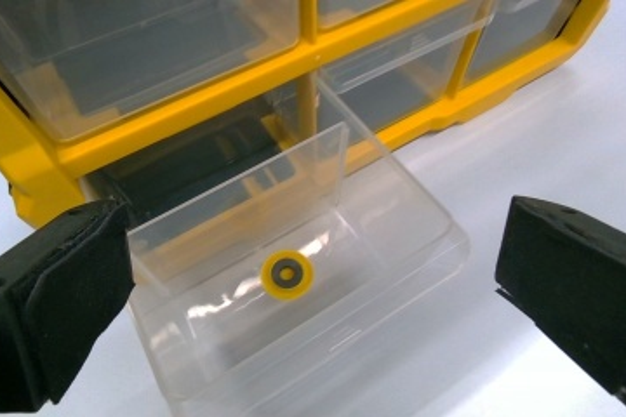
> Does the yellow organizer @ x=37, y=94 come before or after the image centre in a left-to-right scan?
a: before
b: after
a
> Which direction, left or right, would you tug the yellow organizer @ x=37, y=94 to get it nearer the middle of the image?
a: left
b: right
b
